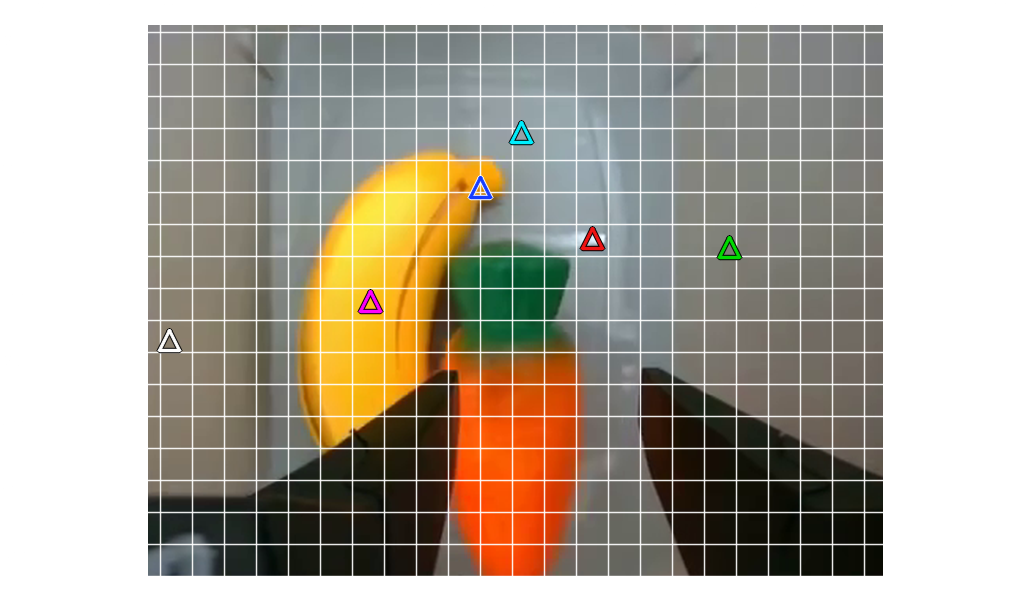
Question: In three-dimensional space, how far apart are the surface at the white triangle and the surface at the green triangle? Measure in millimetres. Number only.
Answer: 153

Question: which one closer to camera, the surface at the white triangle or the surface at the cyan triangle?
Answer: surface at the white triangle

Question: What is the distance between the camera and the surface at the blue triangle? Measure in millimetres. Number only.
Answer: 140

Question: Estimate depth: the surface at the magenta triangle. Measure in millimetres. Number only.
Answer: 121

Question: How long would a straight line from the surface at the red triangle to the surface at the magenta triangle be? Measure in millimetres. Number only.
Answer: 65

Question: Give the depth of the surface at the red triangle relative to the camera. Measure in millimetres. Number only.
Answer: 147

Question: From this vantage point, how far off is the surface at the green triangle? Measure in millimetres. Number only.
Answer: 152

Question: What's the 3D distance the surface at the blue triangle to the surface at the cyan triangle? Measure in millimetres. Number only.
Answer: 21

